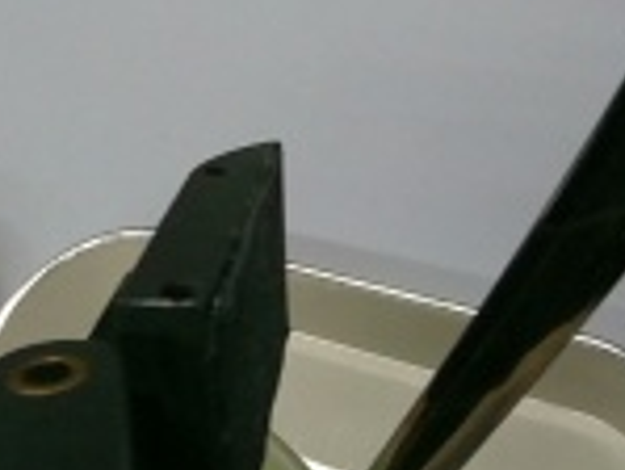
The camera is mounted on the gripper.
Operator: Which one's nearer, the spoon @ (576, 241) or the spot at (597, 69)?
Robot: spoon @ (576, 241)
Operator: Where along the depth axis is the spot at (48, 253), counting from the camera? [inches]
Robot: 9.1
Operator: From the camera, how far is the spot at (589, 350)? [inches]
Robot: 6.0
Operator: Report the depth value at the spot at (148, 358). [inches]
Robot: 2.9
